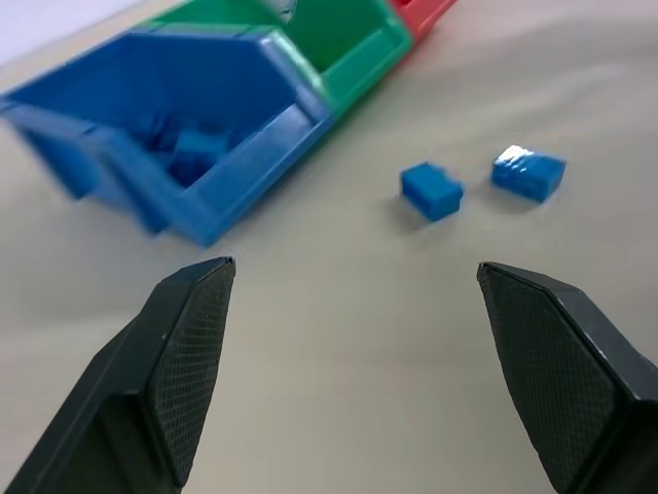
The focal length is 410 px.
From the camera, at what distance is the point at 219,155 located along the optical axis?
0.883 feet

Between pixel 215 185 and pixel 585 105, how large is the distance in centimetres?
24.0

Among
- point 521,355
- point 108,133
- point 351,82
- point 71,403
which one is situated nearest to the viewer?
point 71,403

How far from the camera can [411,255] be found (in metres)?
0.20

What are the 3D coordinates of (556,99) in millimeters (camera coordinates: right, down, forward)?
(156, -102, 274)

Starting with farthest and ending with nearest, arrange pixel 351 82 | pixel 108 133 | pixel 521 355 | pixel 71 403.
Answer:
pixel 351 82, pixel 108 133, pixel 521 355, pixel 71 403

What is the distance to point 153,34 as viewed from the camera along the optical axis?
0.921 feet

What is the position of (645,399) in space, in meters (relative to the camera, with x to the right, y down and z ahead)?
(0.044, 0.021, 0.056)

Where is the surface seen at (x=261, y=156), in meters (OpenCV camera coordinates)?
(-0.037, -0.051, 0.226)

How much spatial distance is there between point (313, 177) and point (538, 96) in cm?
16.9

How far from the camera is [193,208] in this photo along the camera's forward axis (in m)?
0.20

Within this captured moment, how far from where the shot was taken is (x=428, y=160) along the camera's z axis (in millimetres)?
256

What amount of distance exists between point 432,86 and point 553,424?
30.0 centimetres

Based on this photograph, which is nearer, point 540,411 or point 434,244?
point 540,411

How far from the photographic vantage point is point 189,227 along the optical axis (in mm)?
207

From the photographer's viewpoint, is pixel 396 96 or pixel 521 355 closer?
pixel 521 355

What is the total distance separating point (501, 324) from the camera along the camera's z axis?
0.09 m

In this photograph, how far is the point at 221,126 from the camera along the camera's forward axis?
0.999 feet

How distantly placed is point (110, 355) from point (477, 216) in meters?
0.19

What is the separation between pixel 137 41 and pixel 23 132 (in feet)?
0.33

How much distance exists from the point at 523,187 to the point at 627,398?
0.595ft

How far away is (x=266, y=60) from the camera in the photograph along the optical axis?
0.24 m
